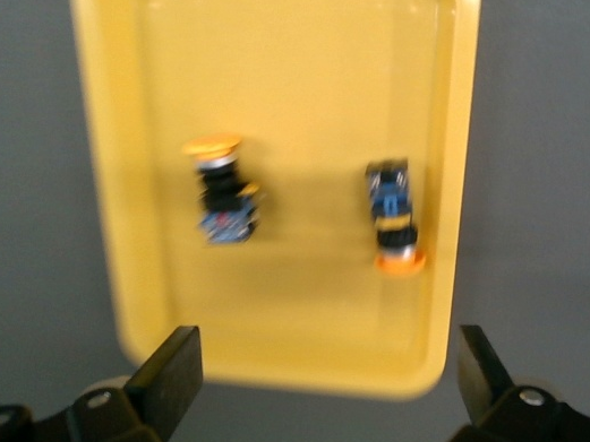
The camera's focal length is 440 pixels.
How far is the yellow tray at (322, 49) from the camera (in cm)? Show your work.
Actual size ≈ 27.1 cm
Edges: (94, 161), (463, 167)
Size in the image = √((463 − 94)² + (167 − 161)²) = 369 px
Depth = focal length × actual size / size in the image = 440 × 27.1 / 369 = 32.3 cm
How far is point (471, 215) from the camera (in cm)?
34.0
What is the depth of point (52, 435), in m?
0.100
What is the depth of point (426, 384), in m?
0.355
